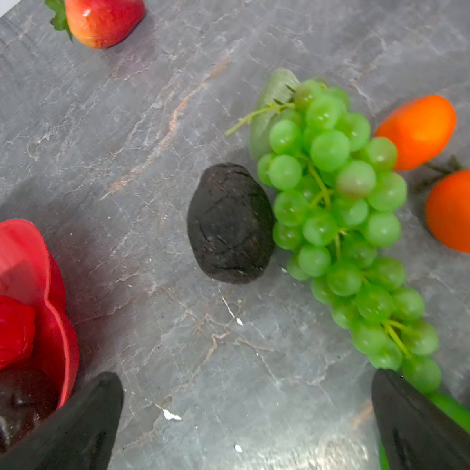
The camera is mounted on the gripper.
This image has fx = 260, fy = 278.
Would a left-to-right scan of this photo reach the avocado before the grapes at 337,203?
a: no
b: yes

b

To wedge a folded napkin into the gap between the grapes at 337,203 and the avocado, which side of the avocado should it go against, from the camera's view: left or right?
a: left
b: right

b

